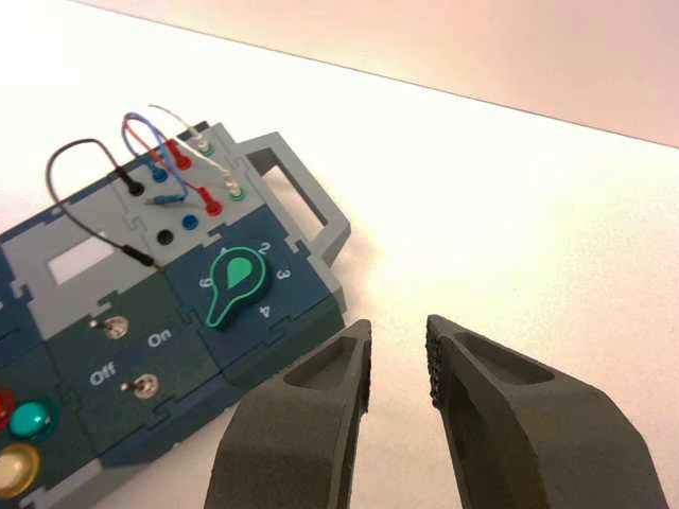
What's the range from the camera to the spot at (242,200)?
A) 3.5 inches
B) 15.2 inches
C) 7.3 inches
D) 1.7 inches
B) 15.2 inches
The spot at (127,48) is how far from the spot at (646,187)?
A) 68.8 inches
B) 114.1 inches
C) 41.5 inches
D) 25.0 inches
D) 25.0 inches
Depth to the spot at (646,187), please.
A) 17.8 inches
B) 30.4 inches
A) 17.8 inches
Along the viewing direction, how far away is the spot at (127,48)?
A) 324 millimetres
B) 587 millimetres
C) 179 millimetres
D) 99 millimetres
B) 587 millimetres
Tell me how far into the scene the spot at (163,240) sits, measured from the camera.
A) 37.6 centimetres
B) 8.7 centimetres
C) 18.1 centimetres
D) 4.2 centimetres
A) 37.6 centimetres
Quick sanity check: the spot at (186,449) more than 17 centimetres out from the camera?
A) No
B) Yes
B) Yes
